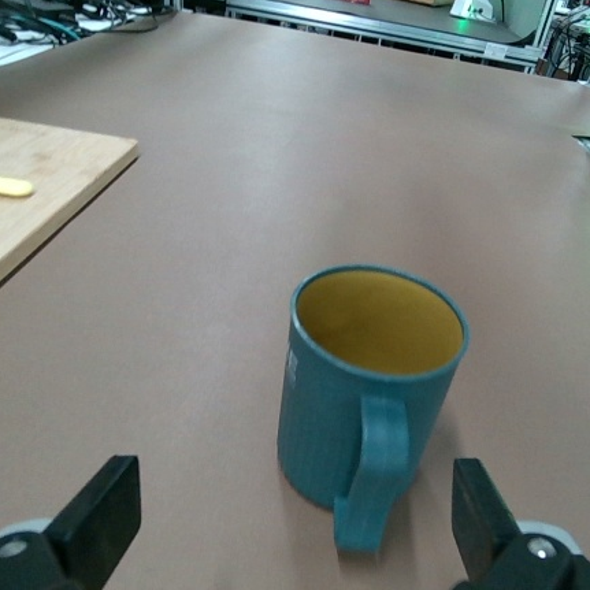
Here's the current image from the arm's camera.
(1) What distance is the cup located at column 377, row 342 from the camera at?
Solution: 28.3 cm
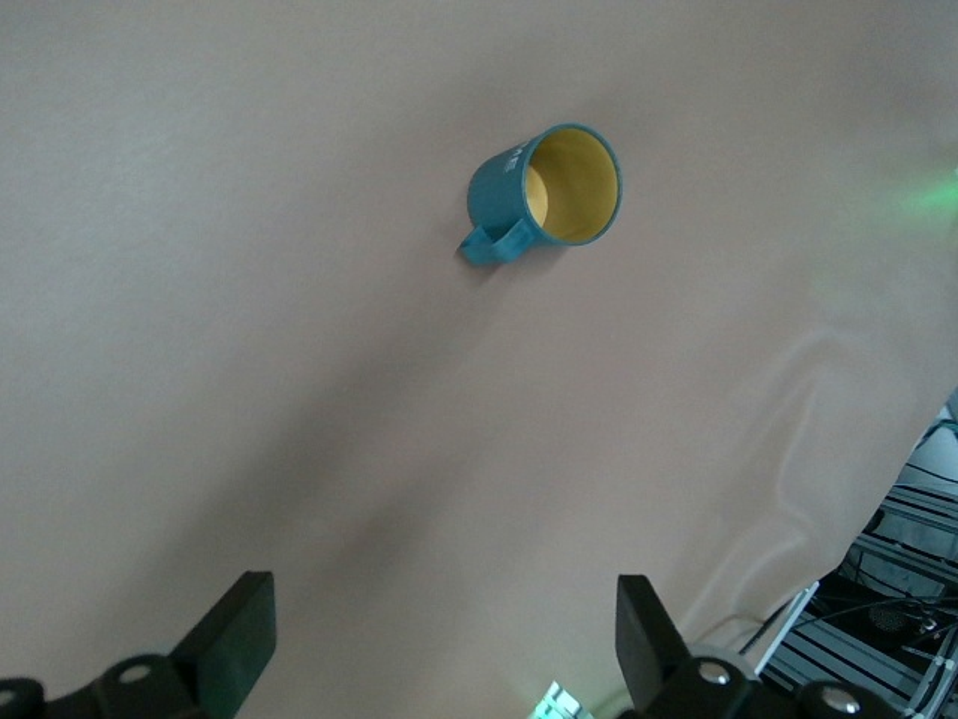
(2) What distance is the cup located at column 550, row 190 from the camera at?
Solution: 46.0 cm
